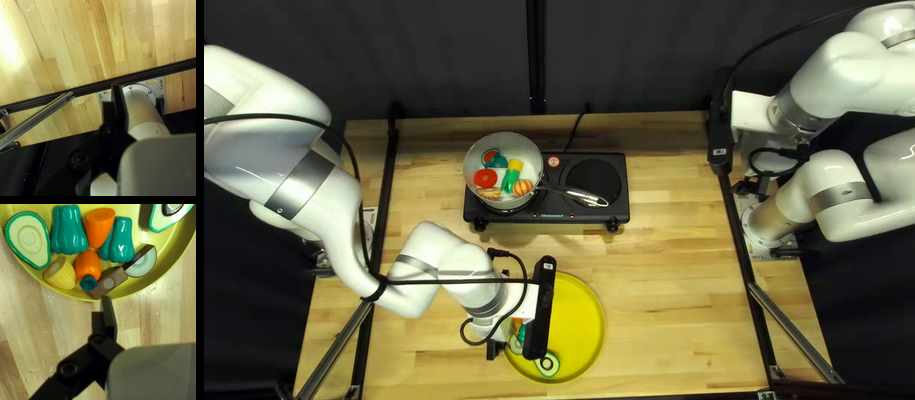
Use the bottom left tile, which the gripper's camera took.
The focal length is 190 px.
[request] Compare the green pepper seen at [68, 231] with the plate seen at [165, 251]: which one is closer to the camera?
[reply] the green pepper
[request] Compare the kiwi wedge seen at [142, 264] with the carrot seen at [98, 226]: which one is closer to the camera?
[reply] the carrot
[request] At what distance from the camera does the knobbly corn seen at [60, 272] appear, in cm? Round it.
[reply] It's 23 cm away.
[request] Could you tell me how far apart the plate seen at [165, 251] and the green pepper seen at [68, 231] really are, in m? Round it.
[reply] Estimated: 0.14 m.
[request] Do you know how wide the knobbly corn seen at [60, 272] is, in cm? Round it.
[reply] About 4 cm.
